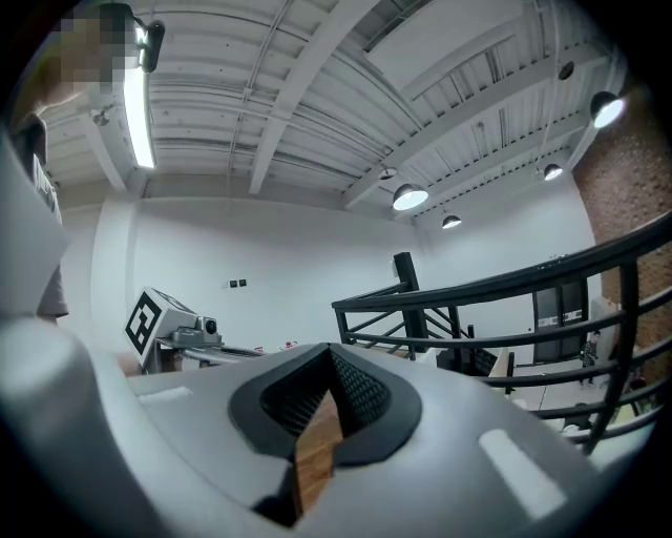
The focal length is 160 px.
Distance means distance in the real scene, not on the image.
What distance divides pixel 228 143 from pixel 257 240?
1.379m

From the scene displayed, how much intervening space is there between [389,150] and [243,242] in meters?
2.700

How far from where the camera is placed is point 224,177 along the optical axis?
6.524 feet

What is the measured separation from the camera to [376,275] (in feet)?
11.302

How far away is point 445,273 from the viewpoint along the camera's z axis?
473.1 cm

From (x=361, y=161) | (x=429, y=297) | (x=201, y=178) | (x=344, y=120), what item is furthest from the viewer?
(x=361, y=161)

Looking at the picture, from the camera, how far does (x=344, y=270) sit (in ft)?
9.728

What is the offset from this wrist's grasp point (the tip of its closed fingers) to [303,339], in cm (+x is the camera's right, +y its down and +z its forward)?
(-41.3, 107.6, 212.8)

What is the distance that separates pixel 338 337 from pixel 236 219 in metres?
2.485

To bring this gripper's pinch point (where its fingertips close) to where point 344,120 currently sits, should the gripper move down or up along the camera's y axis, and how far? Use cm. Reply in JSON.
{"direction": "up", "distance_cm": 187.6}

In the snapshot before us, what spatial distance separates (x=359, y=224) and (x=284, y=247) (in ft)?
6.151

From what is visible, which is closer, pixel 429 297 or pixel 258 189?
pixel 429 297

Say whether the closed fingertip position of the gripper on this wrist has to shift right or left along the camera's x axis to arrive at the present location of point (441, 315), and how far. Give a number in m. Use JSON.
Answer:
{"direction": "right", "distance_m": 1.730}

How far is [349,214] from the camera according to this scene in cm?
337.4

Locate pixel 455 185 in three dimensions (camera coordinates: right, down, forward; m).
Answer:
(2.906, -1.873, 2.958)

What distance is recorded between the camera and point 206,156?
153.0 centimetres

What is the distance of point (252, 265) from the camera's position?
6.825ft

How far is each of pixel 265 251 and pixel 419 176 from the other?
3.515 meters

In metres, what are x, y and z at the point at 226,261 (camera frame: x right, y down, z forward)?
(-1.412, -0.050, 1.896)

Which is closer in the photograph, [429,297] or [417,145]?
[429,297]

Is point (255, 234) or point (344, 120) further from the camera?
point (255, 234)

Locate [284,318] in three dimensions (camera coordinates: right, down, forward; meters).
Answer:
(-0.685, 0.774, 2.153)

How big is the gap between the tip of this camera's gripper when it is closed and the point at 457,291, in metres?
0.607

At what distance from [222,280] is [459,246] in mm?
6155

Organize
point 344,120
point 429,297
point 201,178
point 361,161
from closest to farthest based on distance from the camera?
point 429,297, point 344,120, point 201,178, point 361,161

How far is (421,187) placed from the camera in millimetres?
1805

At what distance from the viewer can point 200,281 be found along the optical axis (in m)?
1.662
